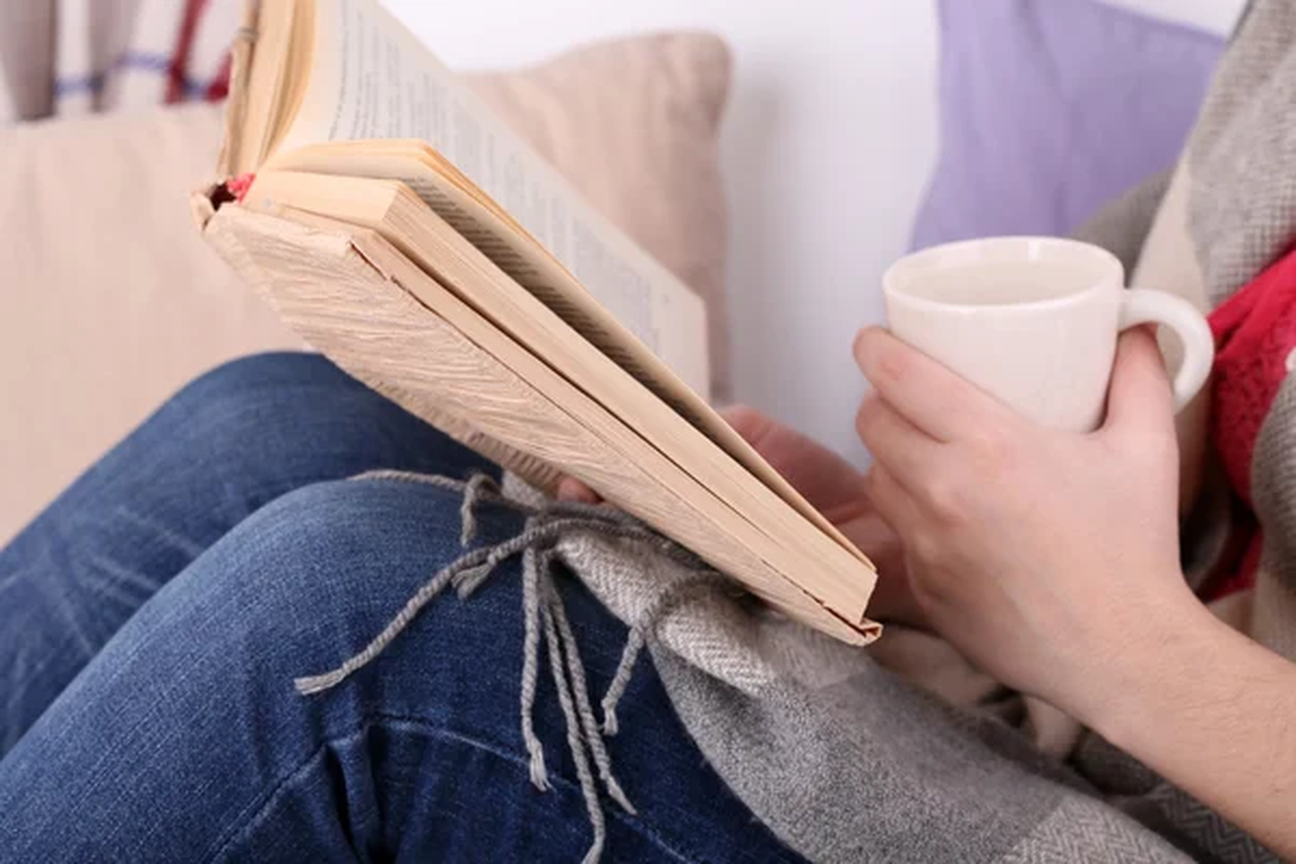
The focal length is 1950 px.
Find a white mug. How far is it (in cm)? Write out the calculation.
Location: (1035, 320)
Endpoints: (884, 290), (1212, 359)
Apparent size = √((1212 - 884)² + (359 - 290)²) = 335 px
Real size ≈ 11.0 cm
Depth = focal length · real size / apparent size = 1950 · 11.0 / 335 = 64.0 cm
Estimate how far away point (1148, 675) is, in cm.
64.5
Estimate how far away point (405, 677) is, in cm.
64.1
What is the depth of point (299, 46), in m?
0.629
